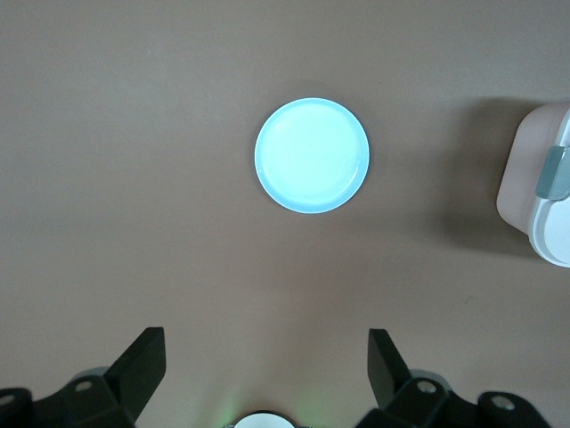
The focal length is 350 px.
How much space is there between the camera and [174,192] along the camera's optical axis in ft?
1.96

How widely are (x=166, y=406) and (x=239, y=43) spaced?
71.7 cm

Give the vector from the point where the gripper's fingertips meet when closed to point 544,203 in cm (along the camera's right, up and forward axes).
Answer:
(33.6, 8.0, 27.0)

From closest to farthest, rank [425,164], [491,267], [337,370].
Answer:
1. [425,164]
2. [491,267]
3. [337,370]

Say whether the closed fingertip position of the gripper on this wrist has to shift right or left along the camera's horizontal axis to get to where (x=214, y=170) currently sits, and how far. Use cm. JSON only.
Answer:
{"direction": "left", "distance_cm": 11.4}

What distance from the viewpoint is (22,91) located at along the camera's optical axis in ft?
1.84

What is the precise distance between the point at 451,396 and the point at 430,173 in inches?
20.61

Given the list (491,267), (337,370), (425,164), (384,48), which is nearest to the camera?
(384,48)

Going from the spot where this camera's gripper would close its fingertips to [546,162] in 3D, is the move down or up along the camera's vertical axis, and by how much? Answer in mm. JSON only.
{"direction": "up", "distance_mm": 131}

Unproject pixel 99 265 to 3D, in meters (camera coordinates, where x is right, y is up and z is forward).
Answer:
(-0.352, -0.088, 0.640)

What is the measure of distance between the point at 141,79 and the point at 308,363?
594 millimetres

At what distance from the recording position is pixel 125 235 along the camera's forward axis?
622 millimetres

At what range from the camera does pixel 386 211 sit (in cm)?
59.6

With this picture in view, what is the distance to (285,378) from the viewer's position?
2.275ft

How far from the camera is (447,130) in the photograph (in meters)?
0.56

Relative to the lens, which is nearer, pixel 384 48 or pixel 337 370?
pixel 384 48

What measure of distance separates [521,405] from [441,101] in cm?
54.0

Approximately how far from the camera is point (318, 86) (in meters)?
0.55

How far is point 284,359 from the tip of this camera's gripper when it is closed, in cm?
56.2

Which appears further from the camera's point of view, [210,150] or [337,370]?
[337,370]

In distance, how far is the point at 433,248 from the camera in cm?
61.1

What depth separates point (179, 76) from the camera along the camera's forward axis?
0.55m

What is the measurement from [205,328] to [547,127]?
64.3 centimetres

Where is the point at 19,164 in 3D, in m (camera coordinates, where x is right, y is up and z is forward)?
(-0.466, 0.093, 0.594)

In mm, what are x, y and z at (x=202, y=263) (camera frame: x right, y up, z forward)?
(-156, -83, 632)

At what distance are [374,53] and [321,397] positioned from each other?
648 mm

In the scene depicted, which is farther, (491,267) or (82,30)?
(491,267)
